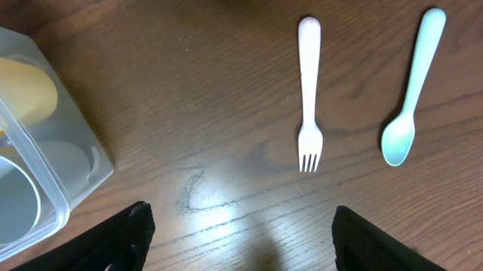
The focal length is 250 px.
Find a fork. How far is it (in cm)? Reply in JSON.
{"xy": [311, 139], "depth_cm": 25.6}
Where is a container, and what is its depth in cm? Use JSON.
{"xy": [56, 165], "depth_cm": 18.5}
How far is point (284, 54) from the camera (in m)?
0.25
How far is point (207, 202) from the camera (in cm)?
27.8
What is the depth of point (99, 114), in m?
0.26
